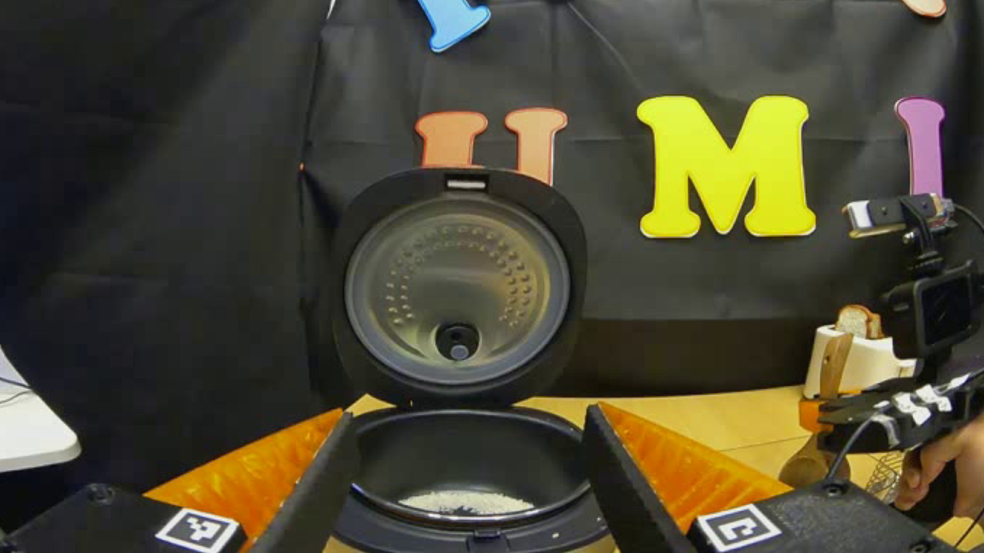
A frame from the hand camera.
Question: What's the lid at (459, 243)'s width? Answer in a sentence.
Answer: I'd estimate 21.8 centimetres.

Question: Please estimate how far the lid at (459, 243) lies from the rice cooker at (472, 537). Tell me briefly.
Answer: Approximately 26.5 centimetres.

Question: Camera-to-rice cooker range? Tell me briefly.
Answer: Close to 21.6 centimetres.

